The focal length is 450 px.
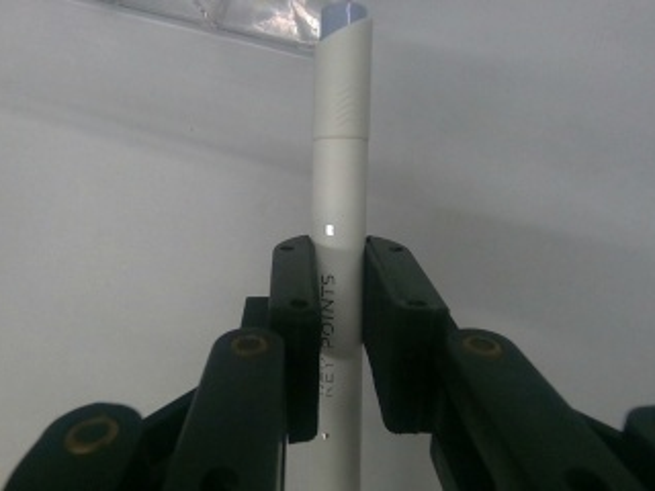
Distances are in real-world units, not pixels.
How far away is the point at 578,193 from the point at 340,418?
0.101 meters

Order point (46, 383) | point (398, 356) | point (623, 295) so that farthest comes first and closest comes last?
point (46, 383) → point (623, 295) → point (398, 356)

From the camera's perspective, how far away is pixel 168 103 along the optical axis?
0.515ft

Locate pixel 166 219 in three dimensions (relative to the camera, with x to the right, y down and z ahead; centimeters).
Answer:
(-5.8, -0.9, 15.6)

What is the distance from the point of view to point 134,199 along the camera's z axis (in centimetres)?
15.8

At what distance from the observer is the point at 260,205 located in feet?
0.499

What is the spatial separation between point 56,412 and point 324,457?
124mm

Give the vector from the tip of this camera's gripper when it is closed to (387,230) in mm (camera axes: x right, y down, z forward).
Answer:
(20, -12, 34)

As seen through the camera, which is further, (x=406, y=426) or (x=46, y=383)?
(x=46, y=383)

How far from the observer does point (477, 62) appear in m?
0.144

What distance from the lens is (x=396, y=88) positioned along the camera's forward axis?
5.78 inches

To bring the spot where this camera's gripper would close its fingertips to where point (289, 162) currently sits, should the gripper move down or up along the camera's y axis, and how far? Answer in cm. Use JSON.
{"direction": "up", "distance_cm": 3.5}

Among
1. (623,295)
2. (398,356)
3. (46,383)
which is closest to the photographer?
(398,356)

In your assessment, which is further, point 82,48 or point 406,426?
point 82,48

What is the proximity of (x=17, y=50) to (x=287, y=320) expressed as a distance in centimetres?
17.6

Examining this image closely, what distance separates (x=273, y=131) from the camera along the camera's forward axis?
5.98 inches

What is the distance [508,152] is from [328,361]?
0.092 meters

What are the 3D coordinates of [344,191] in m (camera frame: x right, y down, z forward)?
(0.003, -0.010, 0.085)

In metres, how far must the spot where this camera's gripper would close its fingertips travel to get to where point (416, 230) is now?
0.045

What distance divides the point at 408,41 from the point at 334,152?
0.082 meters

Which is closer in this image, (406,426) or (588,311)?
(406,426)

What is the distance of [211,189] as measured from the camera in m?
0.154

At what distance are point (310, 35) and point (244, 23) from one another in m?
0.024

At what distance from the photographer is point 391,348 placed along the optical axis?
7.3 cm

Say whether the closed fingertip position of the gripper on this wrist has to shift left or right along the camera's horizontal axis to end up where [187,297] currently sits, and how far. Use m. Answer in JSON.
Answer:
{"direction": "left", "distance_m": 0.049}

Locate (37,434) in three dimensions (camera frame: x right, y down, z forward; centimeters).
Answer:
(-11.2, 7.3, 16.2)

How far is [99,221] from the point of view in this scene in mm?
160
